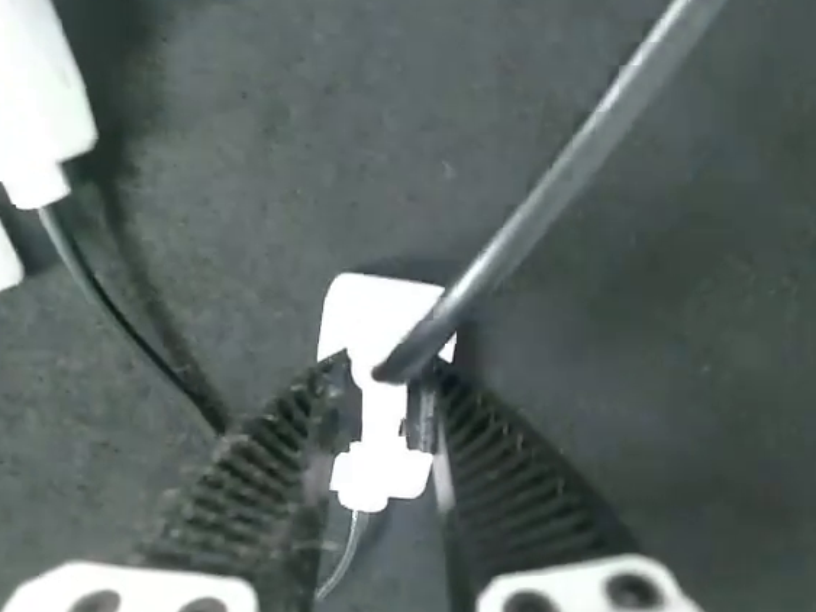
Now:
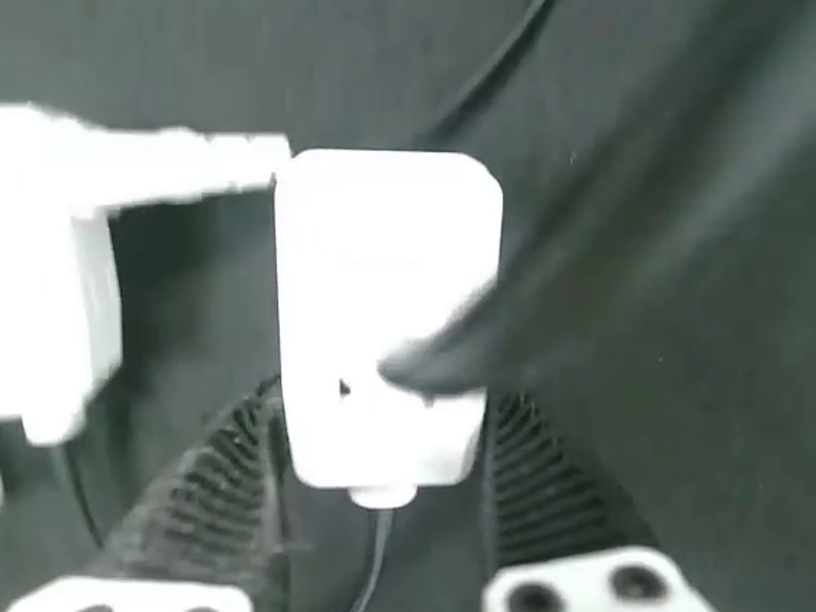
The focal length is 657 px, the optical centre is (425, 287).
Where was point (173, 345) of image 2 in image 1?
[141, 124]
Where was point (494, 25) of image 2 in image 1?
out of view
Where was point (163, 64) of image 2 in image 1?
out of view
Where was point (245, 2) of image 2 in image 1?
out of view
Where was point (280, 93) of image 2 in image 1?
out of view
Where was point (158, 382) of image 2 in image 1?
[138, 163]
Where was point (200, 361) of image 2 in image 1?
[171, 137]
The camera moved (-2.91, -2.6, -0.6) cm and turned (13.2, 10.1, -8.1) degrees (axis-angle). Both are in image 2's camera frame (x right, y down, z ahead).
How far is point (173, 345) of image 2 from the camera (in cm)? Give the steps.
In image 1: (141, 124)
Lens distortion: small
Corrected for the turn = (141, 124) rotated by (-13.2, -10.1, 8.1) degrees = (23, 222)
Parallax in x = 23 - 173 = -150 px
Pixels from centre = 23 - 425 = -402 px
Depth = (focal length * move right - pixels from centre * move ahead) / parallax = (657 * (-2.91) - (-402) * (-0.6)) / (-150) = (-1911.87 - 241.2) / (-150) = -2153.07 / (-150) = 14.4 cm
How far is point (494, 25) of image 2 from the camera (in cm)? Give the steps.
In image 1: out of view, so can't triangulate
Estimated depth ≈ 14.9 cm
